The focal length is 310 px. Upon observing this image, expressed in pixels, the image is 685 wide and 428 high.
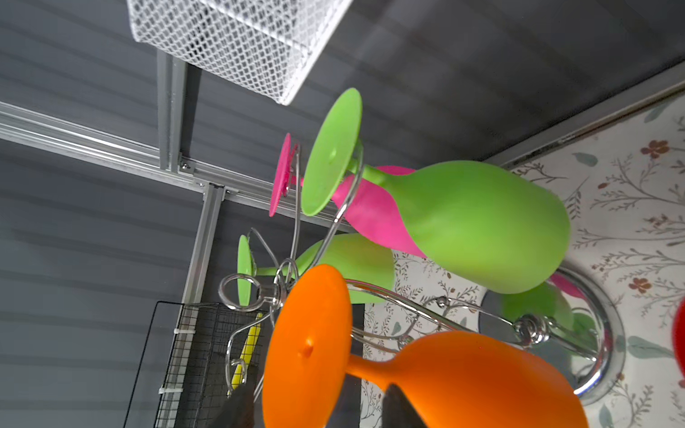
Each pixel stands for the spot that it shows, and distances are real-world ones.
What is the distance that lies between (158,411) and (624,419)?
602 millimetres

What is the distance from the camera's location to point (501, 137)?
1.581 ft

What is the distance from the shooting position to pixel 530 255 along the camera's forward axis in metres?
0.206

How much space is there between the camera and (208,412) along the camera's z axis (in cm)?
50.9

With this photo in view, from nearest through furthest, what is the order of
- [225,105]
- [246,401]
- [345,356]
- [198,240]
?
[246,401]
[345,356]
[225,105]
[198,240]

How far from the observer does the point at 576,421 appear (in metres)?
0.170

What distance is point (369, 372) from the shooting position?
0.150 meters

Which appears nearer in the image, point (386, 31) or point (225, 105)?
point (386, 31)

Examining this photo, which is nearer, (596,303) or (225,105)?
(596,303)

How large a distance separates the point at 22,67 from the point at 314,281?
0.541 meters

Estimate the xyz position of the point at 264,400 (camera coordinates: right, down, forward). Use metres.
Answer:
(-0.039, 0.087, 0.145)

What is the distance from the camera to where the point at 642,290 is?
0.311m

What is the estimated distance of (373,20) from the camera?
316 mm

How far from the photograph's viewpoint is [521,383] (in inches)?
6.45

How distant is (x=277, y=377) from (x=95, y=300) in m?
0.518

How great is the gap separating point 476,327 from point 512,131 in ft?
0.884

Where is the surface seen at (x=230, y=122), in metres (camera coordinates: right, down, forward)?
(-0.180, -0.136, 0.477)

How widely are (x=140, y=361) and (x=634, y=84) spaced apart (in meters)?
0.781

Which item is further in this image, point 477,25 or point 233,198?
point 233,198

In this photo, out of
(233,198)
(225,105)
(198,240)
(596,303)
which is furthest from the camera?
(233,198)

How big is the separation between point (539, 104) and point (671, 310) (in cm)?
24.7

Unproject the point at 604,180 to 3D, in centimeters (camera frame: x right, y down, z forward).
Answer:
(28.3, -3.3, 36.0)

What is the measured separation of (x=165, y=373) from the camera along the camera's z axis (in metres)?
0.503
